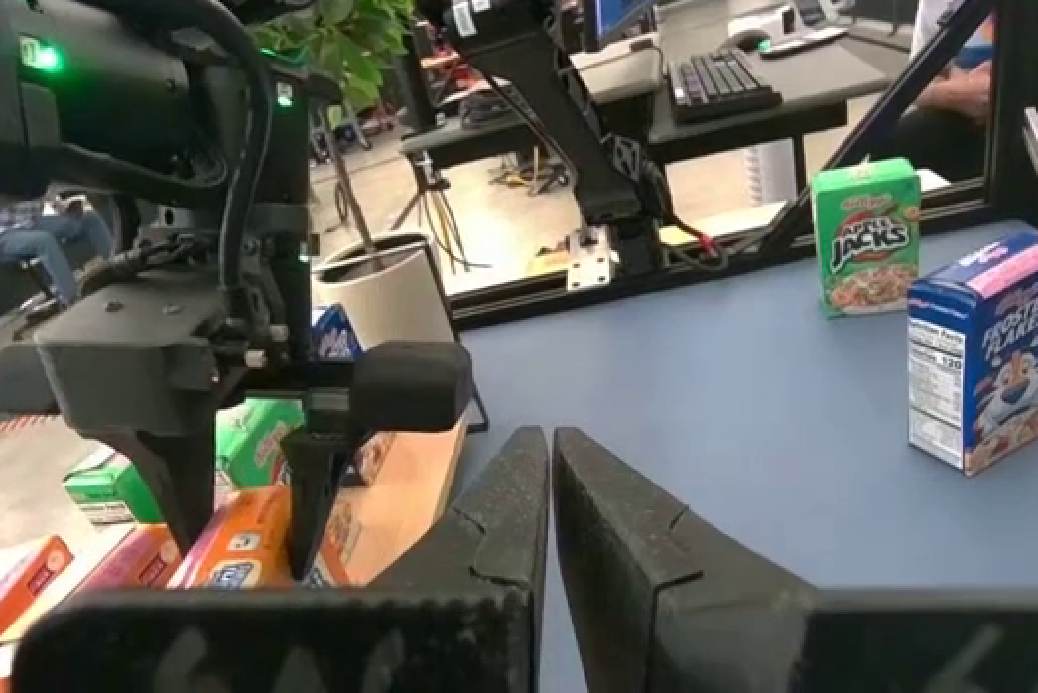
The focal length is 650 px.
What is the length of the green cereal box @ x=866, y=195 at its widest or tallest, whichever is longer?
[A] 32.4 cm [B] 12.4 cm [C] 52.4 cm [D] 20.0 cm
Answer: B
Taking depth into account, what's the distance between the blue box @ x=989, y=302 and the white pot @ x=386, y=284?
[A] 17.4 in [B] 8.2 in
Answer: A
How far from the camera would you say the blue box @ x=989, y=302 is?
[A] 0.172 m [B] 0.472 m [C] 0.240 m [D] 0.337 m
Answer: D
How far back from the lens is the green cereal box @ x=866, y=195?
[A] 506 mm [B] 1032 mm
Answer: A
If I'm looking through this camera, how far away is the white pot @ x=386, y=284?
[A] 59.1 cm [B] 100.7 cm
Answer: A
